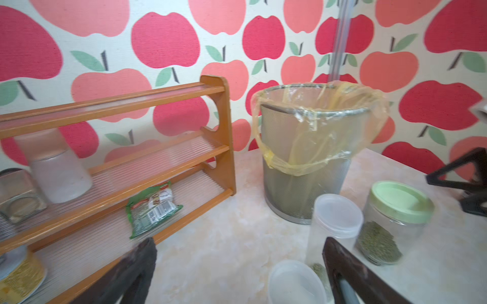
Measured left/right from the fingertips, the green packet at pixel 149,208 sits 8.7 in to the left.
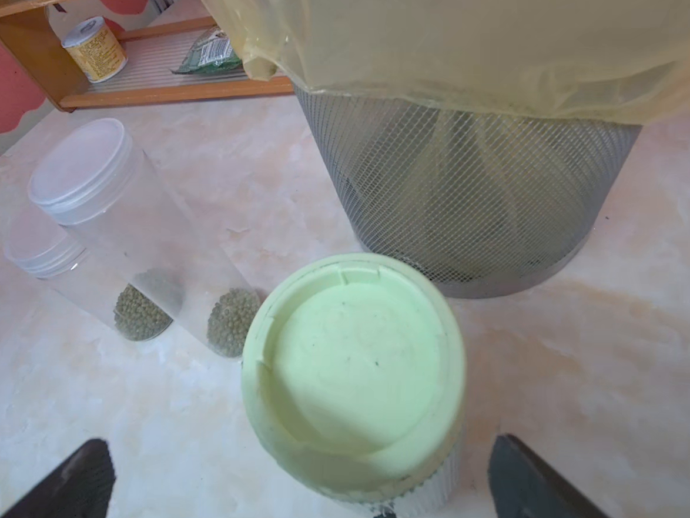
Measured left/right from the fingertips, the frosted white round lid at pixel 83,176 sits 3.9 in to the left.
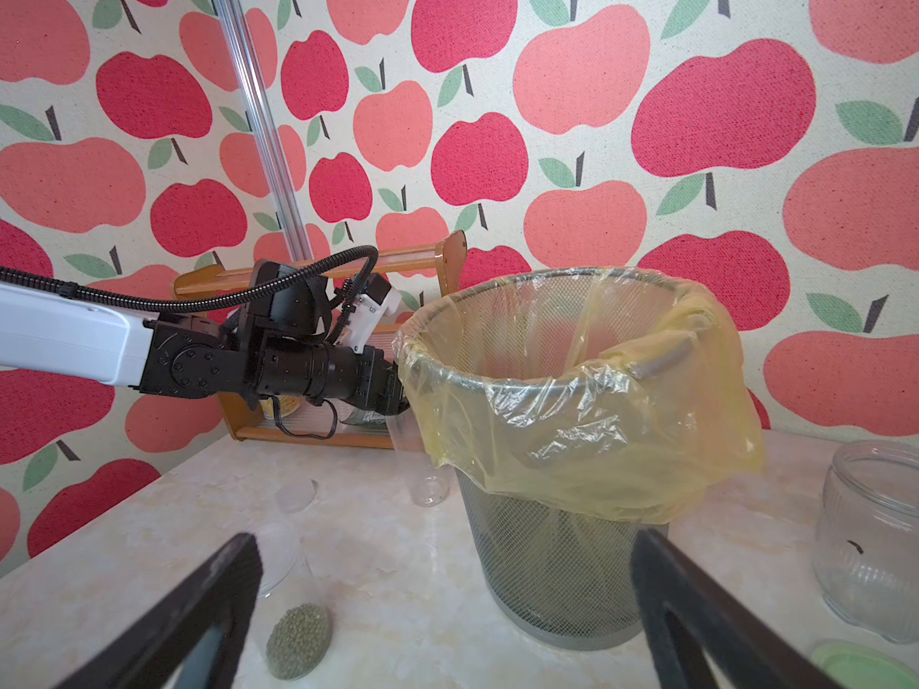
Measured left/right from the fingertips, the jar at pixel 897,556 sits 13.1 in to the right.
